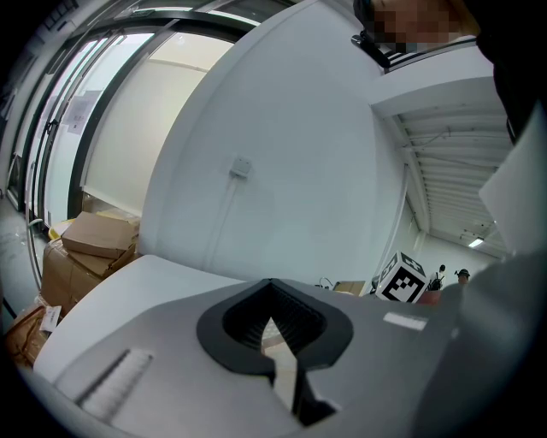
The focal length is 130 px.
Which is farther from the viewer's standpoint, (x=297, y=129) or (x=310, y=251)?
(x=310, y=251)

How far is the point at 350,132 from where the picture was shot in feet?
2.589

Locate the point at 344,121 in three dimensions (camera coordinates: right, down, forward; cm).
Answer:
(54.4, -71.0, 75.3)

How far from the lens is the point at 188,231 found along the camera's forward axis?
552 mm

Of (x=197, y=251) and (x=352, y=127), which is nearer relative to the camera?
(x=197, y=251)

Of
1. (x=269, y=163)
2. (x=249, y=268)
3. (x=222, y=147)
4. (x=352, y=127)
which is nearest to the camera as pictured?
(x=222, y=147)

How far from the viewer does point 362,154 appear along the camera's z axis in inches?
34.32

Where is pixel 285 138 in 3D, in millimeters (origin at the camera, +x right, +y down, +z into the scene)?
(73, -429, 632)

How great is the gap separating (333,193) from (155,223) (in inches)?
40.39

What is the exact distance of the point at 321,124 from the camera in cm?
69.2

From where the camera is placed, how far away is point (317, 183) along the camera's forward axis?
2.469ft

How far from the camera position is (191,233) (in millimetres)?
558

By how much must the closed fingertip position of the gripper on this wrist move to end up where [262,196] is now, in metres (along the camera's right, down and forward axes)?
(-0.053, -0.161, 0.542)

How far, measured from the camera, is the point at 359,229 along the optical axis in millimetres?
1005

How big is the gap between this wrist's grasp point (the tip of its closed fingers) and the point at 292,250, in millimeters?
695

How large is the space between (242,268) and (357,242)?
1.005 metres

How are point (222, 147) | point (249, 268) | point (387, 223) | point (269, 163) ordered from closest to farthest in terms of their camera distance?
point (222, 147) → point (269, 163) → point (249, 268) → point (387, 223)

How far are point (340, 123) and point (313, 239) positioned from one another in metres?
0.850

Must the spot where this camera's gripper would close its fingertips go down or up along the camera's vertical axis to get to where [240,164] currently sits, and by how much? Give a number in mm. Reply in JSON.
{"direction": "up", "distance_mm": 296}

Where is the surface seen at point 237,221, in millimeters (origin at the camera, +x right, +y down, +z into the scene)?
(-171, 23, 630)

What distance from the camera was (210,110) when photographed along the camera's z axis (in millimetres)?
477

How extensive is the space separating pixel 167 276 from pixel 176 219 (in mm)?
257

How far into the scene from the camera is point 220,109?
19.35 inches

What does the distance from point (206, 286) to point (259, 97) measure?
956 millimetres

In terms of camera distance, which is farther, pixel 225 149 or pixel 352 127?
pixel 352 127

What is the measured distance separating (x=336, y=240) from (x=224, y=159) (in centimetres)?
91.1

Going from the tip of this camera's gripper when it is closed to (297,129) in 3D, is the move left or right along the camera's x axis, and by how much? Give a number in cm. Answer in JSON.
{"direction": "right", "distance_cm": 14.2}
